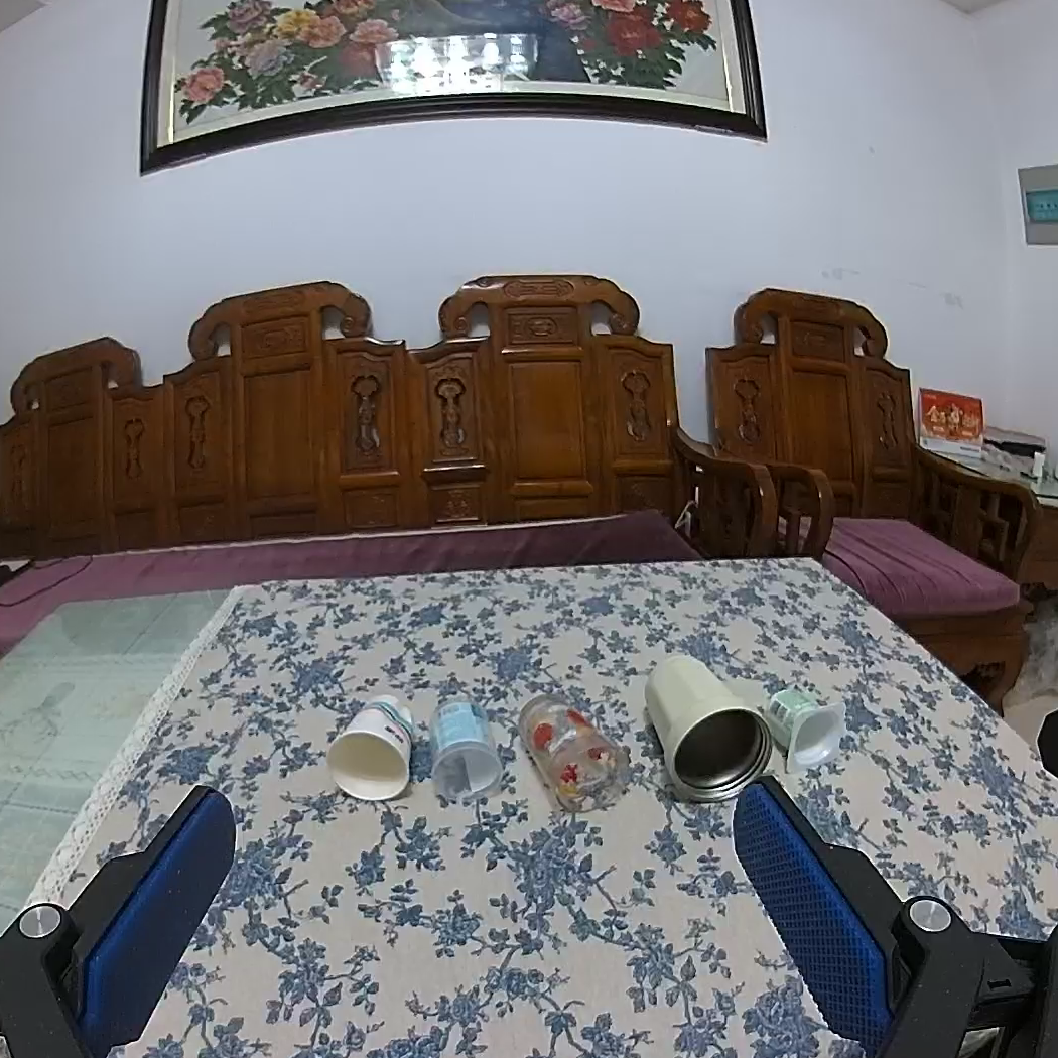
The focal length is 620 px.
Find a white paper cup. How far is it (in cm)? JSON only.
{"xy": [373, 750], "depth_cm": 49.6}
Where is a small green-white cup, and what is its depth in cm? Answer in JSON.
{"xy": [806, 724], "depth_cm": 50.0}
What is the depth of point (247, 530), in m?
1.588
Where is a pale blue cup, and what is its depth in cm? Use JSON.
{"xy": [466, 752], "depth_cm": 49.4}
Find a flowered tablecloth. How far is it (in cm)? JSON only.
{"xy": [489, 936], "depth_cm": 37.9}
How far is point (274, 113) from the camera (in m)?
1.231
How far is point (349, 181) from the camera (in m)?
1.347
